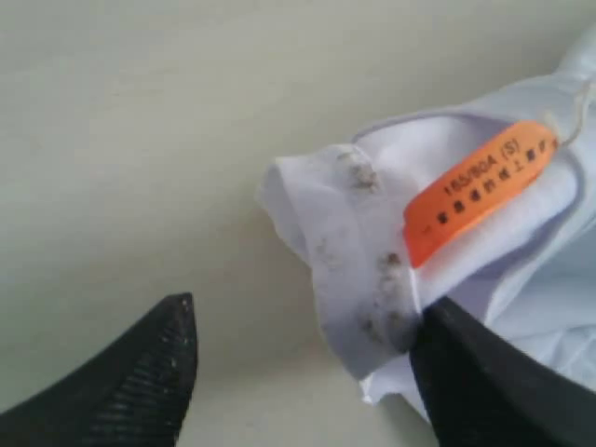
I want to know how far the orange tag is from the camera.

approximately 11.0 centimetres

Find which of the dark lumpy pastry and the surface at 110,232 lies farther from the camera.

I can't spot any dark lumpy pastry.

